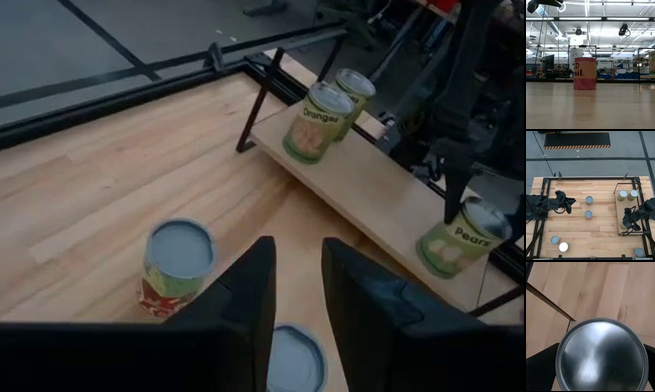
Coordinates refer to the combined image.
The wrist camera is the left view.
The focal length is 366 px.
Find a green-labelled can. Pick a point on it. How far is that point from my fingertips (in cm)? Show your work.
Where the fingertips would meet: at (303, 257), depth ≈ 11.0 cm
Green-labelled can: at (461, 237), depth ≈ 45.7 cm
Ahead = object depth - fingertip depth = 45.7 - 11.0 = 34.7 cm
Right of the fingertips ≈ 23.1 cm
Down from the fingertips ≈ 3.6 cm
Distance = √(ahead² + right² + down²) = √(34.7² + 23.1² + 3.6²) = 41.8 cm
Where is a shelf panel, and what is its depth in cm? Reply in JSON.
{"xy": [375, 208], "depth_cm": 54.3}
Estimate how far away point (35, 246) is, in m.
0.368
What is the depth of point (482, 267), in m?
0.542
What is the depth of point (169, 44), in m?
2.502
